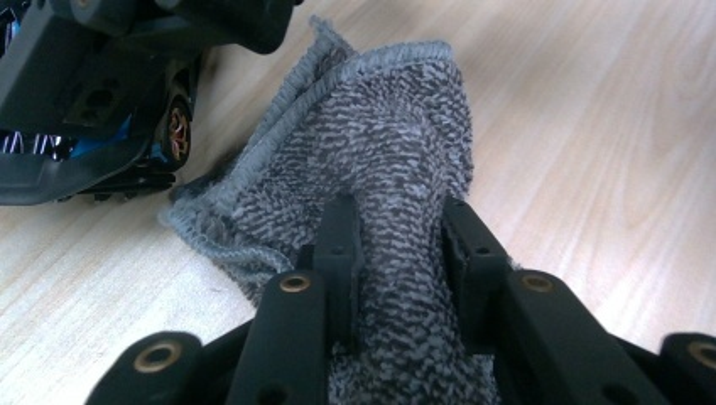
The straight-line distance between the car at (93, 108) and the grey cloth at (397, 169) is 3 inches.
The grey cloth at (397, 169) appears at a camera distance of 3 inches.
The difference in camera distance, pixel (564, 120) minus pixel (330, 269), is 4 inches.
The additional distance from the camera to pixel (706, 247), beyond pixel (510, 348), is 4 inches.
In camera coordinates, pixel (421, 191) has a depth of 3 inches.
